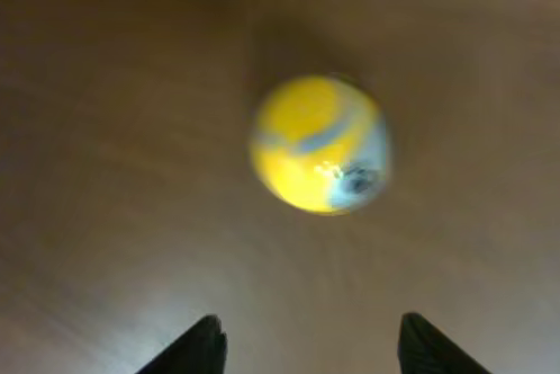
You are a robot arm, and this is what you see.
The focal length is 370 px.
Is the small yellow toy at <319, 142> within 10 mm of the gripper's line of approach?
No.

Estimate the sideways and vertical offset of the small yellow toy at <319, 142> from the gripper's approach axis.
0.3 cm to the right, then 2.7 cm up.

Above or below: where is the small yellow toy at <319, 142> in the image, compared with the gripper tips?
Above.

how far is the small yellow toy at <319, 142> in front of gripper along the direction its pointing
About 8.0 cm.

